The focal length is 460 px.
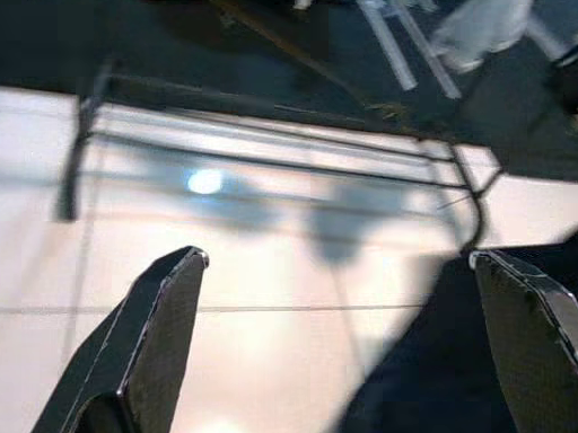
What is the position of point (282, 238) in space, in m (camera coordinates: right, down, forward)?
(-0.013, 0.045, 0.980)

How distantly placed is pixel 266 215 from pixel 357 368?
36.6cm

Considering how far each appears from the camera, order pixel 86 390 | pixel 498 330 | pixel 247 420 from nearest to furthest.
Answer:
pixel 86 390 → pixel 498 330 → pixel 247 420

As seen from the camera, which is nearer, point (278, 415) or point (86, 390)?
point (86, 390)

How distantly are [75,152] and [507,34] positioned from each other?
33.64 inches

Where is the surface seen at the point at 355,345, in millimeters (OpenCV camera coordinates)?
(129, 252, 895)

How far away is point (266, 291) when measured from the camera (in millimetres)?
905

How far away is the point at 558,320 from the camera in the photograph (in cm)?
7.9

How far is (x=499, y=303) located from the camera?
0.100 m

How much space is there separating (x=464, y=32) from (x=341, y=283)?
1.772 feet

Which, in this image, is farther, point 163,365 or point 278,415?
point 278,415

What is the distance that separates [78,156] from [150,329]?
0.959 m

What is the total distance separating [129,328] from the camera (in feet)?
0.259

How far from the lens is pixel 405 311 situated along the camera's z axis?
956mm

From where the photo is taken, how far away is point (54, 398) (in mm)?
69

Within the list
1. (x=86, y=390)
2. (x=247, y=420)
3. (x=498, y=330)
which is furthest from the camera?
(x=247, y=420)

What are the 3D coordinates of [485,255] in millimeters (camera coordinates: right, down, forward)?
(48, 9, 109)

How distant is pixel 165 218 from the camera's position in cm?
93.3

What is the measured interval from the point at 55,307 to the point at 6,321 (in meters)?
0.071

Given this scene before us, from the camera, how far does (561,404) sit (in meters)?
0.073

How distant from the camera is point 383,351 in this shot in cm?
89.3

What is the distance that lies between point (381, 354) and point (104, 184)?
0.653 metres
